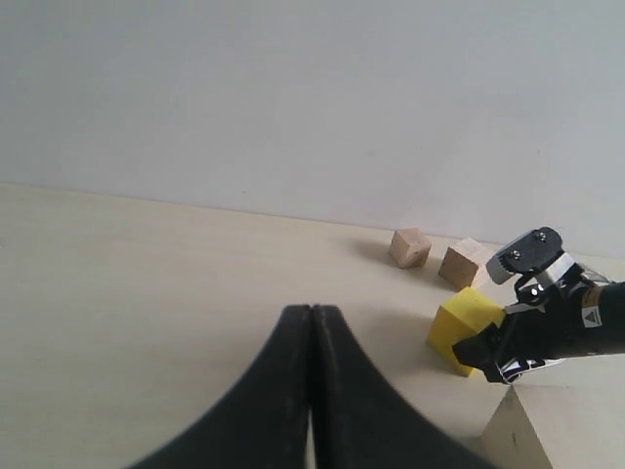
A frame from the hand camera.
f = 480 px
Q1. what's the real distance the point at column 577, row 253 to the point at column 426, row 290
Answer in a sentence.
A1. The point at column 426, row 290 lies at a distance from the point at column 577, row 253 of about 32.6 cm.

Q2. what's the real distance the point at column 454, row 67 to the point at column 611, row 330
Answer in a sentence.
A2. The point at column 611, row 330 lies at a distance from the point at column 454, row 67 of about 38.1 cm.

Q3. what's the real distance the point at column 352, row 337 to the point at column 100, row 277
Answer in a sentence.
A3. The point at column 100, row 277 lies at a distance from the point at column 352, row 337 of about 53.1 cm.

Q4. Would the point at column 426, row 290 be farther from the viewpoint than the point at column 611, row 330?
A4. Yep.

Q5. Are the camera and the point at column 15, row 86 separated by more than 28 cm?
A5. Yep.

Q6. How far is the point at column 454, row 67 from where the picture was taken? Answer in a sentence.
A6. The estimated depth of the point at column 454, row 67 from the camera is 62.0 cm.

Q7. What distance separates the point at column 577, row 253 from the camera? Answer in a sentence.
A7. The depth of the point at column 577, row 253 is 79.8 cm.

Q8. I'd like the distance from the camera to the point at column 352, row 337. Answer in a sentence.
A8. From the viewpoint of this photo, the point at column 352, row 337 is 10.0 cm away.

